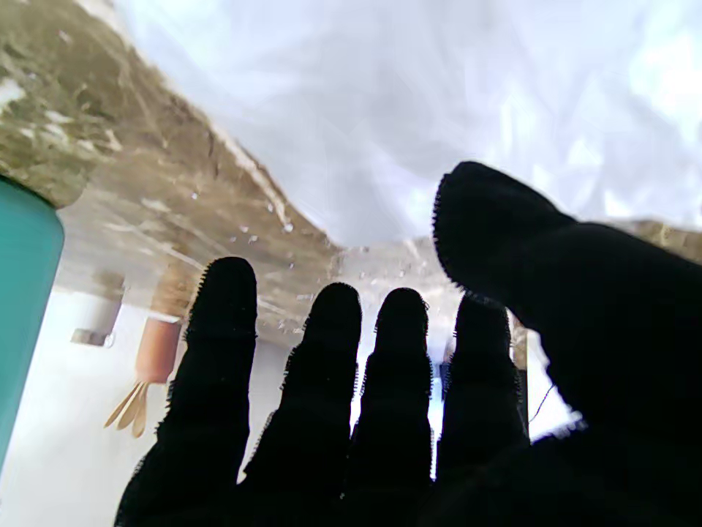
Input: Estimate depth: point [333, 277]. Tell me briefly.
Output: Estimated at 11.1 in.
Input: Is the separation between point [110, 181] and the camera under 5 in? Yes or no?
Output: No.
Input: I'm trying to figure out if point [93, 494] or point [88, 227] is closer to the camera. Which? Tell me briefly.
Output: Point [88, 227] sits closer.
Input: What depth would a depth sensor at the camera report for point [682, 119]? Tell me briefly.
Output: Point [682, 119] sits about 4.4 in away.
